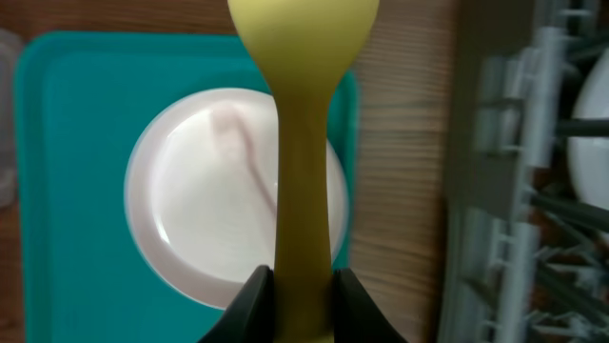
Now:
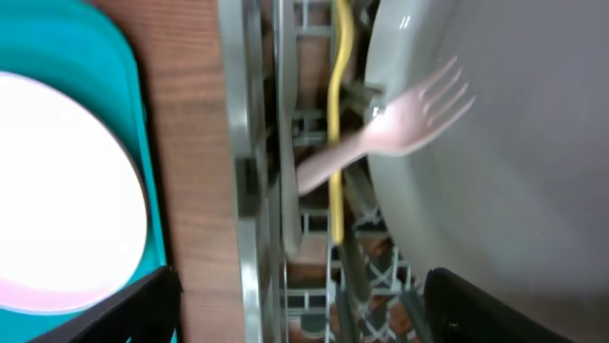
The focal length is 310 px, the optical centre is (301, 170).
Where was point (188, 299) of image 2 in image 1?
hidden
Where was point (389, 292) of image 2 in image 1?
[569, 333]
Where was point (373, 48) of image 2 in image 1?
[587, 91]
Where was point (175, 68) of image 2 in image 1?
[378, 104]
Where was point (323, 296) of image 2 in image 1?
[494, 330]
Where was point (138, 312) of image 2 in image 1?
on the gripper
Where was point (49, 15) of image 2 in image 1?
hidden
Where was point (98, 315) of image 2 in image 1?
on the gripper
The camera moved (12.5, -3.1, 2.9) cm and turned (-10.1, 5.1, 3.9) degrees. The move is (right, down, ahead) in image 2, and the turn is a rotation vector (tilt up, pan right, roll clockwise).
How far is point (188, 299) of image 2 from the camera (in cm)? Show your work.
Same point in image 1: hidden, so can't triangulate
Estimated depth ≈ 27.4 cm
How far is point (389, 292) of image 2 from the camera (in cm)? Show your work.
Same point in image 1: (569, 333)
Lens distortion: small
With the camera's turn undone = (569, 333) rotated by (10.1, -5.1, -3.9) degrees = (516, 246)
Parallax in x = 516 - 389 = 127 px
Pixels from centre = 516 - 301 = 215 px
Depth = (focal length * move right - pixels from centre * move ahead) / parallax = (310 * 12.5 - 215 * 2.9) / 127 = (3875 - 623.5) / 127 = 3251.5 / 127 = 25.6 cm
